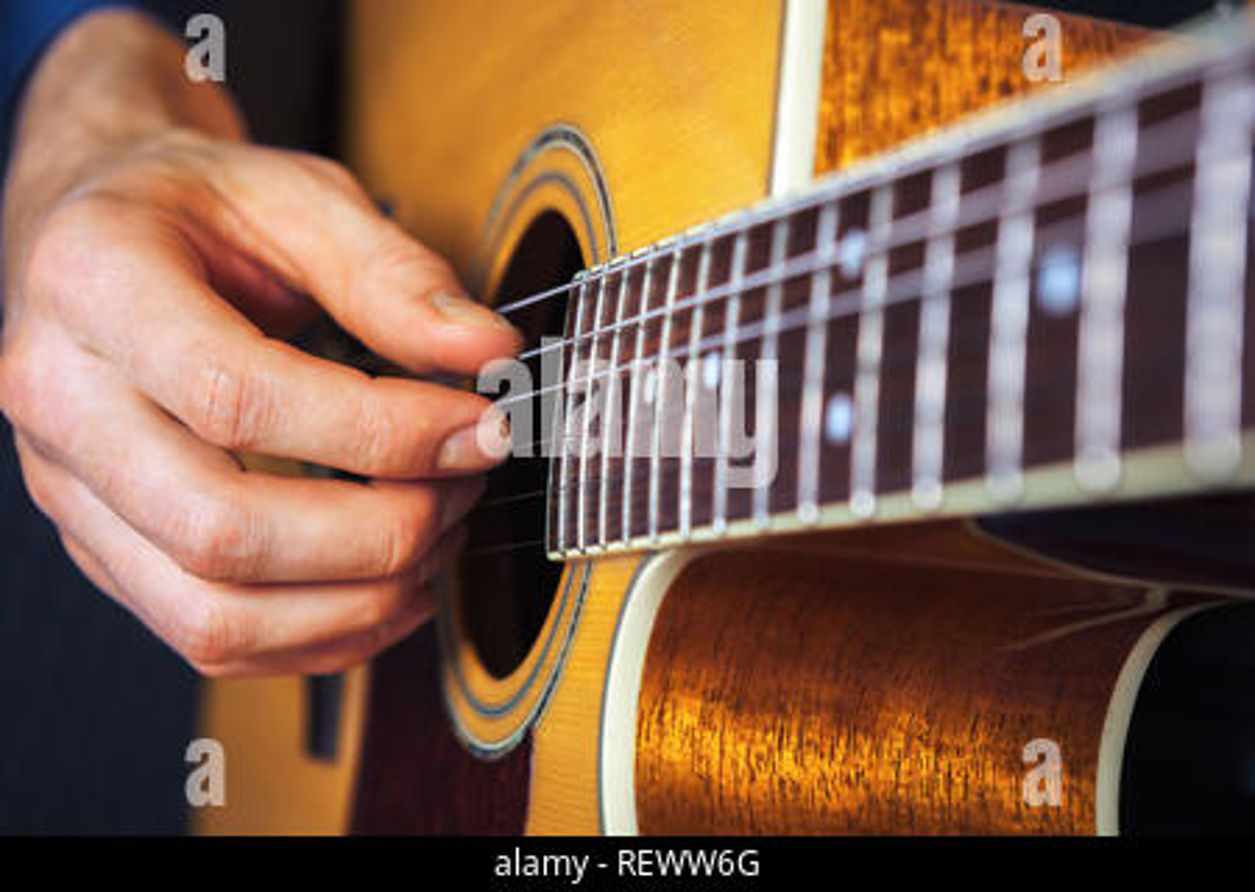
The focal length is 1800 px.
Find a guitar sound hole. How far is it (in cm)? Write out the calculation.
Location: (520, 486)
Edge pixels: (497, 675), (548, 213)
Size in pixels = sqrt((548 - 497)**2 + (675 - 213)**2) = 465 px
Physical size ~ 9.8 cm
Distance from the camera = focal length * physical size / size in pixels = 1800 * 9.8 / 465 = 37.9 cm
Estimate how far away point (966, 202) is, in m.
0.233
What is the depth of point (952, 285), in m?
0.234
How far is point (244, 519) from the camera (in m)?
0.329
